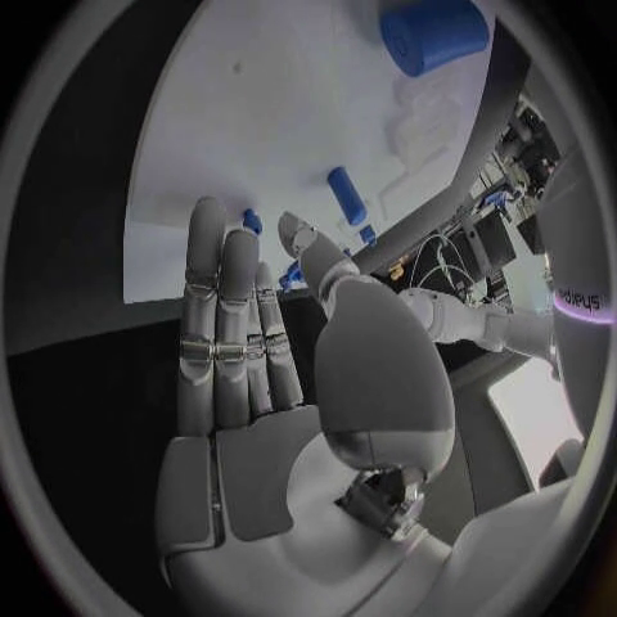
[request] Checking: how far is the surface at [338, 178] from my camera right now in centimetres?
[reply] 11.4cm or so.
